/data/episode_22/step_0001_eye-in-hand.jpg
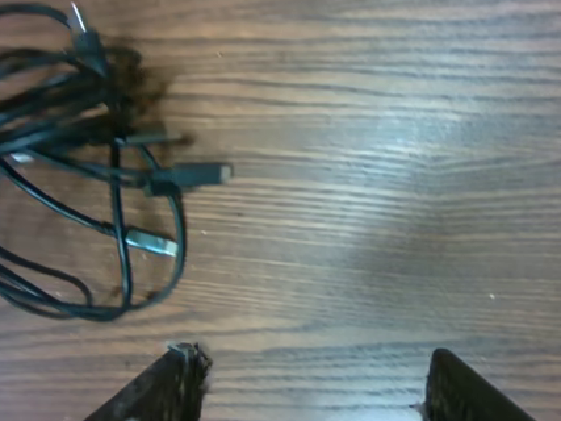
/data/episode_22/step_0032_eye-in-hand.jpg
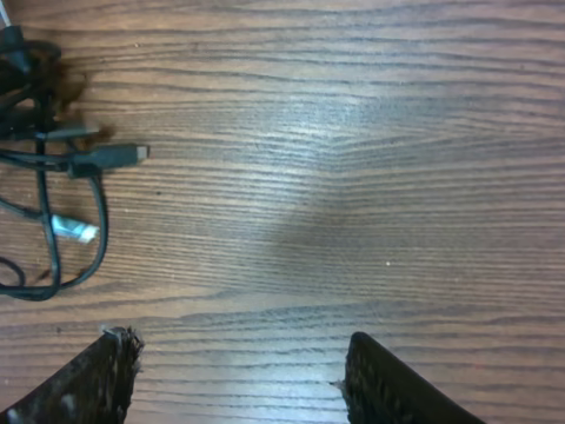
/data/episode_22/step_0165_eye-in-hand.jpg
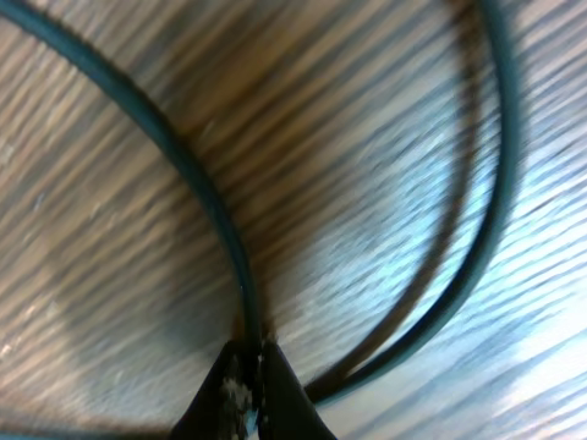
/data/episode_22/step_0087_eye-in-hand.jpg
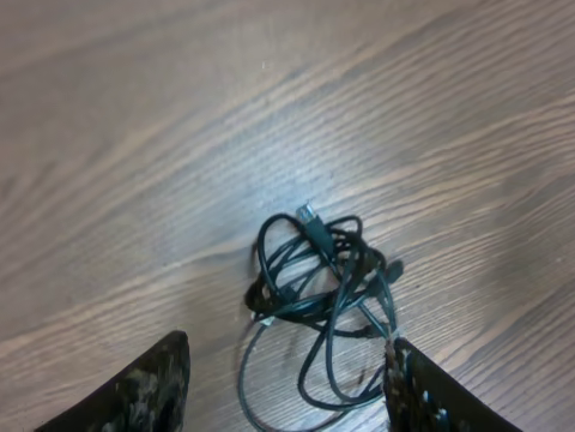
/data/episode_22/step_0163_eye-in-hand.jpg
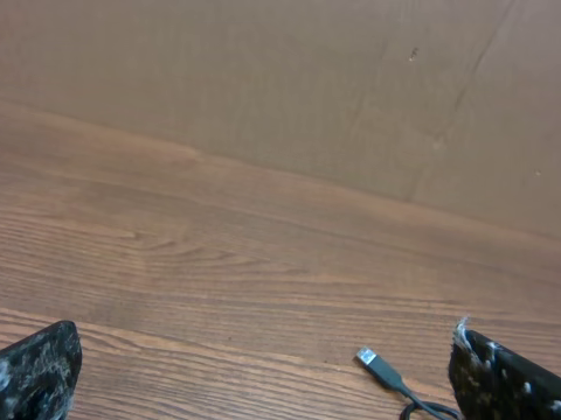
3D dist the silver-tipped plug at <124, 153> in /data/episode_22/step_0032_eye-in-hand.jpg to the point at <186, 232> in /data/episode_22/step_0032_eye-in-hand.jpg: 61mm.
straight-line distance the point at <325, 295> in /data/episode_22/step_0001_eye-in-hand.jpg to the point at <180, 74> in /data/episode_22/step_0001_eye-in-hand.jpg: 148mm.
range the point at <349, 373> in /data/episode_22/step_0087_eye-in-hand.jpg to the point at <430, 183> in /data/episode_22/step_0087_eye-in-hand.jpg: 185mm.
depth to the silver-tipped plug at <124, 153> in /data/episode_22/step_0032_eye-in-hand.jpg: 223mm.
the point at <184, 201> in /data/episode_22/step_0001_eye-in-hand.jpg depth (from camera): 253mm.
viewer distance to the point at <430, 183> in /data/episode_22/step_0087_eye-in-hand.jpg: 357mm.
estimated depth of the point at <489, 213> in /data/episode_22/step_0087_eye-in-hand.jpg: 358mm.
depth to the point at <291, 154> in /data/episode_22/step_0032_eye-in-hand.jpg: 217mm.
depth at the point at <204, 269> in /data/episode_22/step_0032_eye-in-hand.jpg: 230mm.
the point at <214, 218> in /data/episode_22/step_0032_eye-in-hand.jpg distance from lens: 226mm.
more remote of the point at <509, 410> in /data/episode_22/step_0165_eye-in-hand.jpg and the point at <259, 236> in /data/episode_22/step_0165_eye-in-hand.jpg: The point at <509, 410> in /data/episode_22/step_0165_eye-in-hand.jpg.
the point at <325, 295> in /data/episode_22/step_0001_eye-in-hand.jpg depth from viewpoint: 231mm.
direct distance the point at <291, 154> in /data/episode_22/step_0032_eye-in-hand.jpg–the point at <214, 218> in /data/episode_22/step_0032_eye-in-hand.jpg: 59mm.
